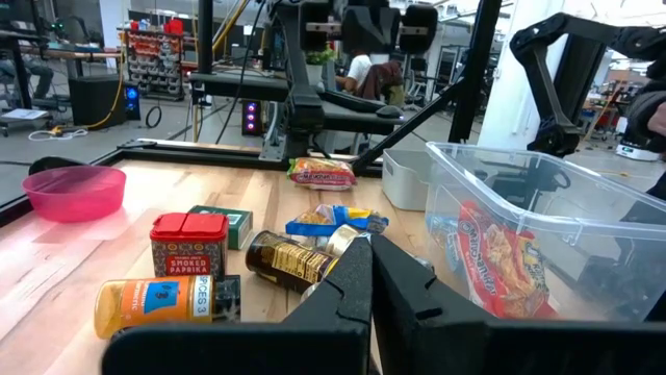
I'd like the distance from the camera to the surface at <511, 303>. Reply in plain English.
As far as I can tell, the surface at <511, 303> is 29.6 cm from the camera.
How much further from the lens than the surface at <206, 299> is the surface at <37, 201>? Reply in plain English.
The distance from the camera to the surface at <37, 201> minus the distance to the surface at <206, 299> comes out to 16.1 cm.
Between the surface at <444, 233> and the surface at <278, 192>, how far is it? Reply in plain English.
The real-world distance between the surface at <278, 192> and the surface at <444, 233> is approximately 32.2 cm.
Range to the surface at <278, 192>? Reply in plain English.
From where the picture was taken, the surface at <278, 192> is about 63.0 cm away.
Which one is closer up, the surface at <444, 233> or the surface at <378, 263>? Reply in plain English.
Between the surface at <378, 263> and the surface at <444, 233>, the nearer to the camera turns out to be the surface at <378, 263>.
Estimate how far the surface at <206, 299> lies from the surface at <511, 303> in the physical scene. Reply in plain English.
Straight-line distance, the surface at <511, 303> to the surface at <206, 299>: 26.4 cm.
